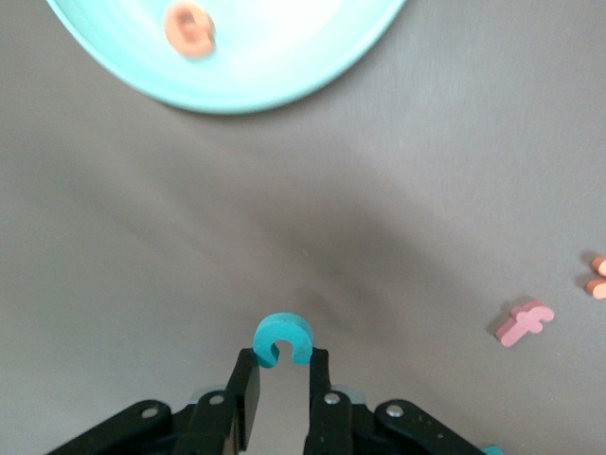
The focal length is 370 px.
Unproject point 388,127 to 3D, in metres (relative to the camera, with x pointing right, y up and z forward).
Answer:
(0.045, 0.057, 0.200)

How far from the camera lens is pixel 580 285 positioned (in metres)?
0.21

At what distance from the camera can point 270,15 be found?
0.18 m

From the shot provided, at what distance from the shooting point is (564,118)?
0.19 m

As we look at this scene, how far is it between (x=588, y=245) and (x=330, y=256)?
14.4 centimetres

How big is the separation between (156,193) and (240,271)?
0.07 m

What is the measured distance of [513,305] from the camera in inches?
8.53

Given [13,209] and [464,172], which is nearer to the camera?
[464,172]

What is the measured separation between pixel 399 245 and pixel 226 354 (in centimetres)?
13.5

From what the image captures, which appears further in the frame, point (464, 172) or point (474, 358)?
point (474, 358)

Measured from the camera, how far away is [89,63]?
20.8cm

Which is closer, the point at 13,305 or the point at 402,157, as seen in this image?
the point at 402,157

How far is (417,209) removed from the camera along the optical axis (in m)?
0.21

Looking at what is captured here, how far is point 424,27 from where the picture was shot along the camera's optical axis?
0.18 meters

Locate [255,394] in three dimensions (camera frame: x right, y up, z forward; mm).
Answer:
(-21, -68, 153)

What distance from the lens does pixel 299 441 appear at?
25.8 cm

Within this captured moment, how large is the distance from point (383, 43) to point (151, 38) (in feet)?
0.40

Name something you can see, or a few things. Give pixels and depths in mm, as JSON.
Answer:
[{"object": "round pale green plate", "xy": [312, 81], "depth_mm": 172}]
